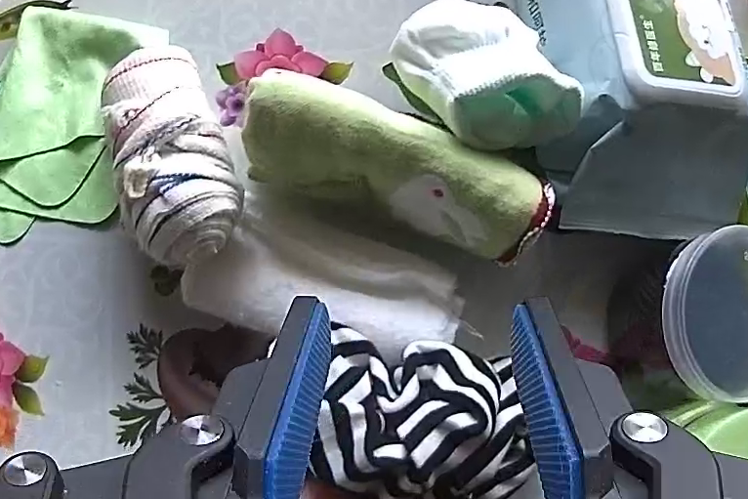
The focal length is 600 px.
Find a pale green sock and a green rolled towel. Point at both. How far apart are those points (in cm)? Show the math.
Pale green sock: pixel (481, 73), depth ≈ 21.0 cm
Green rolled towel: pixel (379, 161), depth ≈ 20.5 cm
Difference in the image plane ≈ 4.7 cm
Depth difference = 21.0 − 20.5 = 0.5 cm
Straight-line distance = √(difference in the image plane² + depth difference²) = √(4.7² + 0.5²) = 4.7 cm
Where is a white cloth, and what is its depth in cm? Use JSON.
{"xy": [320, 277], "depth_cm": 21.8}
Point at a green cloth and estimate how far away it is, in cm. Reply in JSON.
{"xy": [48, 113], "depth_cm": 22.9}
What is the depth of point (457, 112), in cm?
20.6
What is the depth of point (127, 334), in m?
0.214
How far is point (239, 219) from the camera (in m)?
0.224
